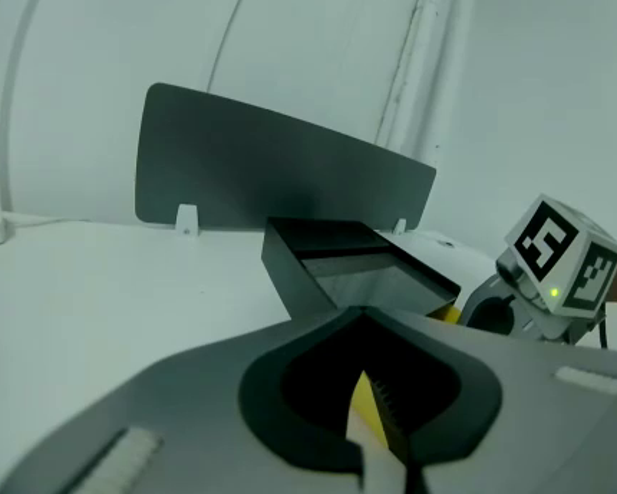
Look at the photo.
Q1. Determine whether pixel <342, 112> is positioned farther from the camera than pixel <434, 165>.
A. Yes B. No
A1. B.

Q2. What's the distance between pixel <425, 193> and pixel <342, 112>?
A. 200 mm B. 50 mm C. 399 mm D. 100 mm
A2. C.

Q3. Pixel <415, 171> is how far from the camera?
A. 587 mm B. 296 mm
A3. A.

Q4. Pixel <264, 141> vs pixel <425, 193>: is the first one farther from the camera?
A. No B. Yes
A4. A.

Q5. distance camera pixel <441, 193>
A. 277 mm B. 461 mm C. 766 mm D. 167 mm
A5. C.

Q6. Depth to pixel <543, 137>, please.
A. 838 mm B. 94 mm C. 404 mm D. 195 mm
A6. C.

Q7. Distance between pixel <415, 171> and pixel <434, 165> please
A. 85 mm B. 155 mm C. 282 mm
A7. B.

